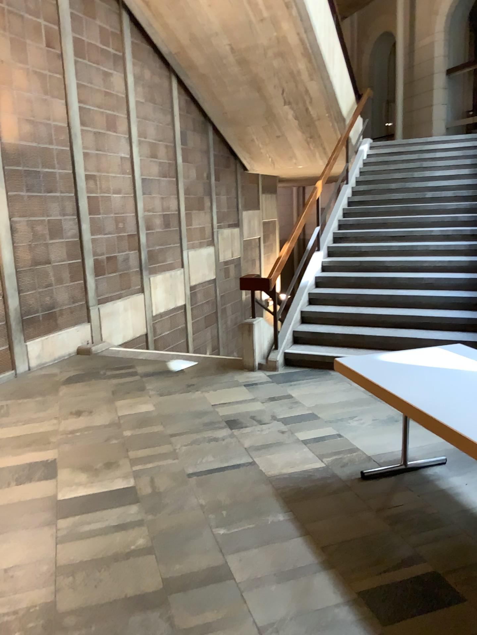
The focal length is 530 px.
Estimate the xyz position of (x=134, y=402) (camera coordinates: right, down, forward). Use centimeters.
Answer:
(-87, 77, 446)

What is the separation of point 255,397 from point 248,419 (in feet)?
1.56

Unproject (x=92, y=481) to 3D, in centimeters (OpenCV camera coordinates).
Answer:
(-88, 104, 320)

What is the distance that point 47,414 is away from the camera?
14.0 ft

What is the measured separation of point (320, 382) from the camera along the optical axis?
4.84 metres

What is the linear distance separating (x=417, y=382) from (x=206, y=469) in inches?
56.5

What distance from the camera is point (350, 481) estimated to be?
3.09 meters

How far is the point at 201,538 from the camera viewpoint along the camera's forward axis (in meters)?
2.61

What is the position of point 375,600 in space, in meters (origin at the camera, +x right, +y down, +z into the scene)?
(0.57, 1.19, 2.17)

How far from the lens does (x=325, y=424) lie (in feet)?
12.8

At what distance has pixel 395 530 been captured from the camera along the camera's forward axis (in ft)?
8.58

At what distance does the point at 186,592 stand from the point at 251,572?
298mm

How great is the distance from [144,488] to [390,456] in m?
1.56

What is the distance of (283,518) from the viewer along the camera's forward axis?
9.01 ft

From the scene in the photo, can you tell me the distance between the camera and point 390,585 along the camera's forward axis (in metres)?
2.25

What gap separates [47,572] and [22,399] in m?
2.50

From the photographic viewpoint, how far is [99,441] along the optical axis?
12.3 feet
